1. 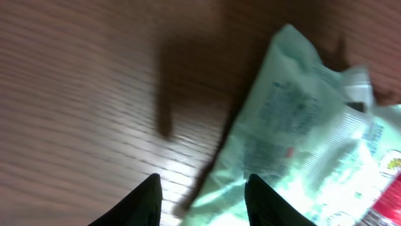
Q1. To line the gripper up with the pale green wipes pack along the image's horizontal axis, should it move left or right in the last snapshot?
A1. right

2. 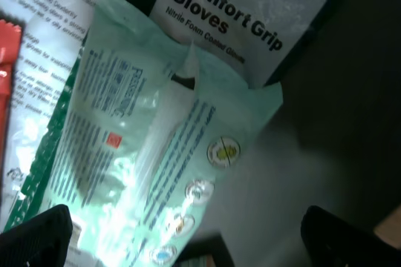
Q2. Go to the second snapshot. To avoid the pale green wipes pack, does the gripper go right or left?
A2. right

